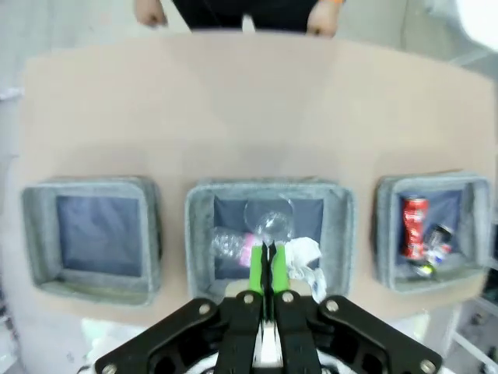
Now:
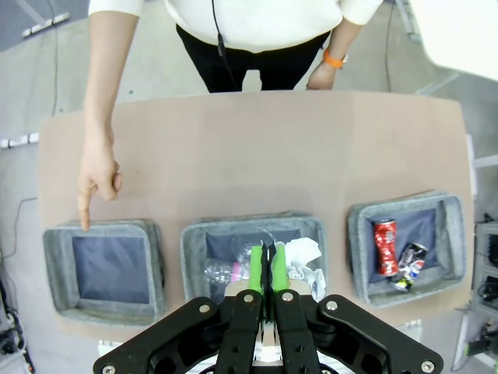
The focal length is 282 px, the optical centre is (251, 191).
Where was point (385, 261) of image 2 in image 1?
[412, 242]
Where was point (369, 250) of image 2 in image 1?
[396, 229]
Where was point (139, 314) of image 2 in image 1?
[129, 289]
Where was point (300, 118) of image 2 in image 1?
[332, 73]
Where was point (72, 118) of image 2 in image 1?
[63, 58]
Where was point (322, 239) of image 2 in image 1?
[352, 213]
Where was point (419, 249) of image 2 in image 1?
[445, 233]
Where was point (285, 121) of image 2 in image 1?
[315, 74]
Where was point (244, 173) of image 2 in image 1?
[264, 128]
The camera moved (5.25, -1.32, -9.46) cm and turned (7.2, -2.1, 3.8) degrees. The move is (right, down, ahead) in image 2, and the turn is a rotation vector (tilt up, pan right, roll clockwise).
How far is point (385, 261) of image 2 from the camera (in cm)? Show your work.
In image 1: (412, 242)
Lens distortion: too large to triangulate
Estimated depth ≈ 56.8 cm
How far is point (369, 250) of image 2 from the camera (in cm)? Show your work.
In image 1: (396, 229)
Lens distortion: too large to triangulate
Estimated depth ≈ 60.7 cm
